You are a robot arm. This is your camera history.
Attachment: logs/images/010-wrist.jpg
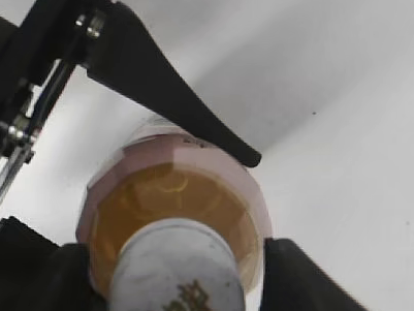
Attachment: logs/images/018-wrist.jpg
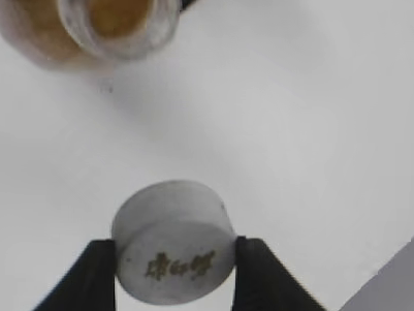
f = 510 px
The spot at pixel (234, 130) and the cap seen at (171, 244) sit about 12 inches from each other.
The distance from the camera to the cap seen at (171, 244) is 4 inches.
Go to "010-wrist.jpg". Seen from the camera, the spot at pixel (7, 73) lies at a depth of 5 inches.
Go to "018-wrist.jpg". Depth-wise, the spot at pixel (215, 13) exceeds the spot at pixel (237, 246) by 10 inches.
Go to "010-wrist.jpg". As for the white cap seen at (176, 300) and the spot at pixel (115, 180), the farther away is the spot at pixel (115, 180).
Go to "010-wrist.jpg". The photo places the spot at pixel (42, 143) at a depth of 12 inches.
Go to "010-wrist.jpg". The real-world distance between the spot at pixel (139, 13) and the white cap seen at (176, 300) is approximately 10 inches.
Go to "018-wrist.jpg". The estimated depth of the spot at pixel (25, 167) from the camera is 14 inches.
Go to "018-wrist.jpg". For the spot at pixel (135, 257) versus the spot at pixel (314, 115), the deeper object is the spot at pixel (314, 115).
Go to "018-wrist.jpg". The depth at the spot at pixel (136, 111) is 14 inches.
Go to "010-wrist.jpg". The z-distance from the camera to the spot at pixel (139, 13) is 12 inches.
